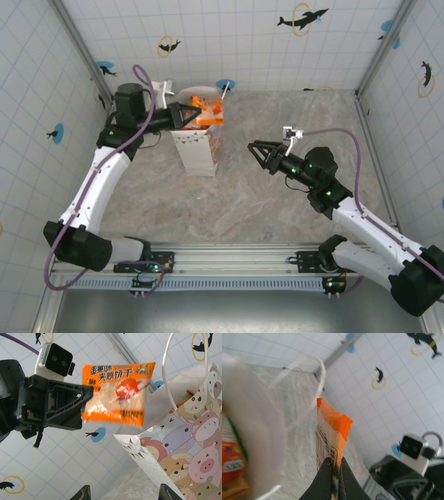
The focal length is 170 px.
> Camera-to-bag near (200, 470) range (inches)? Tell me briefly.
About 10.7 in from the camera.
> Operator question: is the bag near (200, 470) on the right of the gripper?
yes
